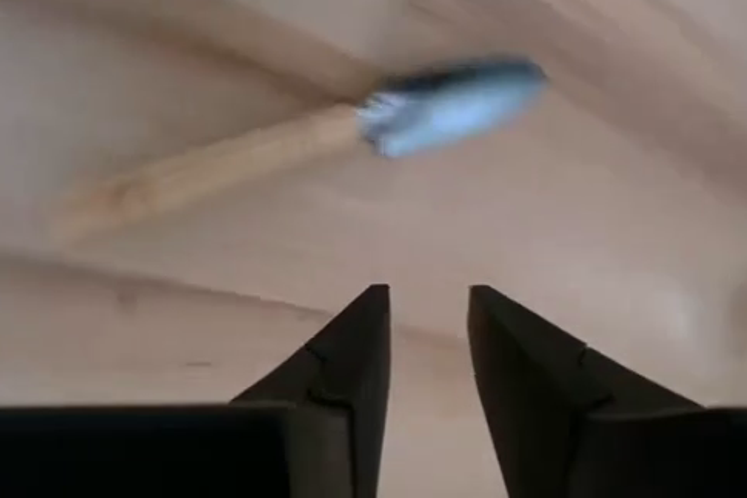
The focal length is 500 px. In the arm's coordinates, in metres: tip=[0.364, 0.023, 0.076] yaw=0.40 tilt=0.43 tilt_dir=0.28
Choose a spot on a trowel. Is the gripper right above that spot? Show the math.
Trowel: at (307, 136)
Going straight down, the gripper lands at: (318, 195)
Gap right in the picture ≈ -0.006 m
Gap up in the picture ≈ 0.025 m
Picture right, in the arm's axes = (cos(yaw), sin(yaw)) = (cos(0.40), sin(0.40)) = (0.921, 0.389)
Picture up, in the arm's axes = (-sin(yaw), cos(yaw)) = (-0.389, 0.921)
Move = gap right × picture right + gap up × picture up = -0.006 × (0.921, 0.389) + 0.025 × (-0.389, 0.921) = (-0.015, 0.021) m
New position = tip + move = (0.364, 0.023) + (-0.015, 0.021) = (0.349, 0.044) m
Length of the move = √((-0.015)² + 0.021²) = 0.026 m
Lined up (within 0.02 m)? 0.026 ≥ 0.02, so no
